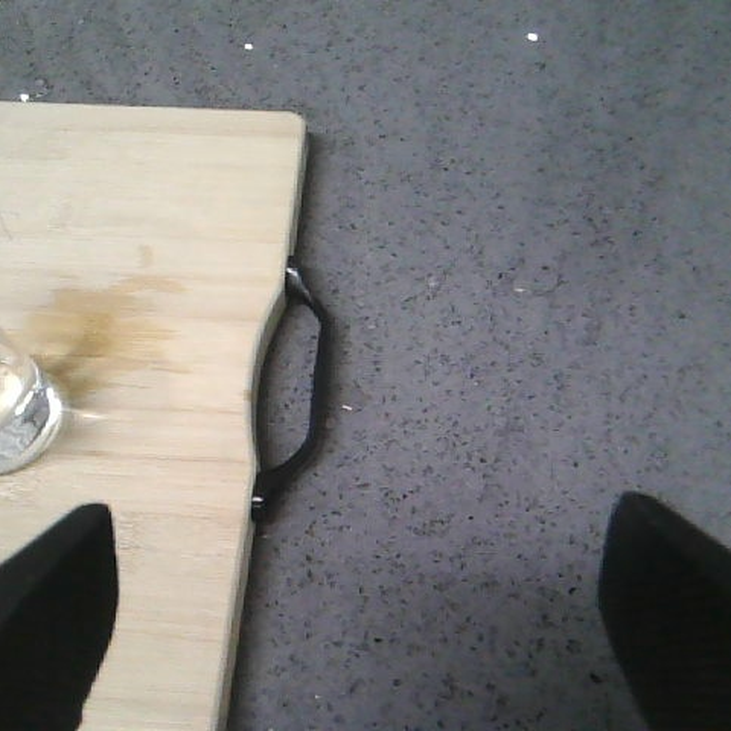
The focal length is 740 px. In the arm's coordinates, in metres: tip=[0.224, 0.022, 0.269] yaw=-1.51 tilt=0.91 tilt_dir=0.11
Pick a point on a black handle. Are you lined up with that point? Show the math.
Black handle: at (270, 480)
Where the gripper would land if lowered vertically: (405, 685)
Error right in the picture: about -0.046 m
Error up in the picture: about 0.067 m
Picture right, in the arm's axes = (cos(yaw), sin(yaw)) = (cos(-1.51), sin(-1.51)) = (0.061, -0.998)
Picture up, in the arm's axes = (-sin(yaw), cos(yaw)) = (0.998, 0.061)
Move = error right * picture right + error up * picture up = -0.046 * (0.061, -0.998) + 0.067 * (0.998, 0.061) = (0.064, 0.050) m
Goal = tip + move = (0.224, 0.022) + (0.064, 0.050) = (0.288, 0.072) m
Distance to move = sqrt(0.064^2 + 0.050^2) = 0.081 m
Lined up (within 0.02 m)? 0.081 >= 0.02, so no
